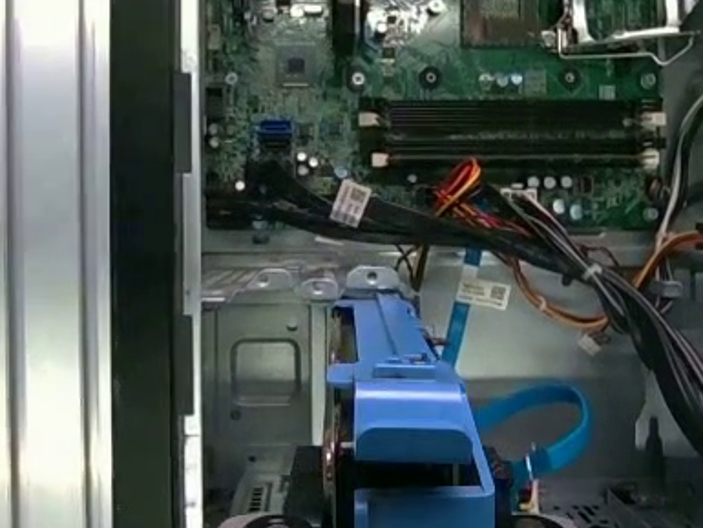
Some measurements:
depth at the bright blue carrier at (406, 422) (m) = 0.12
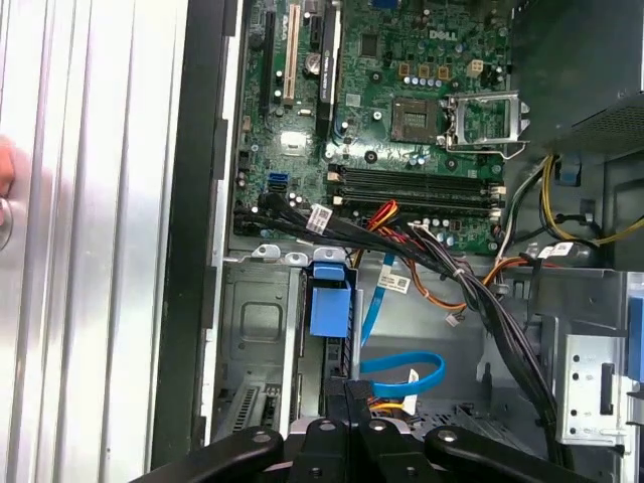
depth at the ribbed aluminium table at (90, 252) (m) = 0.37
